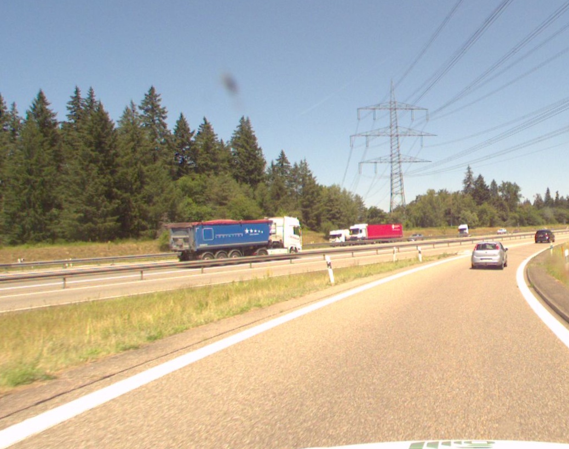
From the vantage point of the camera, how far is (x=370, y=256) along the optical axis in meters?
46.2

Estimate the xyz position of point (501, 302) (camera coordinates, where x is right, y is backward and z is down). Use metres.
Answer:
(5.60, -12.86, 2.01)

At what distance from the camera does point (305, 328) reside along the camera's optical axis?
32.1 ft

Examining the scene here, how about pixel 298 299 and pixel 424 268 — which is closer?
pixel 298 299

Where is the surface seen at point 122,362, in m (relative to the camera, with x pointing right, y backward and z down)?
(-1.95, -7.80, 1.78)

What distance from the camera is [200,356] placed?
7761 mm

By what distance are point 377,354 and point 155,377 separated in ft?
8.93

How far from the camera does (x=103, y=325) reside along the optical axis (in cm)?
1112

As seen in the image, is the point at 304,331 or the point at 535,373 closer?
the point at 535,373

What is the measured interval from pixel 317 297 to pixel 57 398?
9577mm

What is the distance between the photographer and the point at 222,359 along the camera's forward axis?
24.6 ft

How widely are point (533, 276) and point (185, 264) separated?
21182 millimetres

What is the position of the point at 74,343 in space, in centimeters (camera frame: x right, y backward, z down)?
(-294, -924, 179)

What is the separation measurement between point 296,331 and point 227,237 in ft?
113

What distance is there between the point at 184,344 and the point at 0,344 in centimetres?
305

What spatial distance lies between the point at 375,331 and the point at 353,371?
2739mm

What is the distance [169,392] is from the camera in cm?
594

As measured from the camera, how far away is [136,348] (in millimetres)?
8803

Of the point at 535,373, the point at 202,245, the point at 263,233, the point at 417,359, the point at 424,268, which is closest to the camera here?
the point at 535,373

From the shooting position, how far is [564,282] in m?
15.4

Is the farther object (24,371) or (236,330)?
(236,330)

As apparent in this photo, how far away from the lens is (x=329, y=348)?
7839 mm

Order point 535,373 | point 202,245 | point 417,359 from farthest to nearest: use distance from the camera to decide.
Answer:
point 202,245, point 417,359, point 535,373
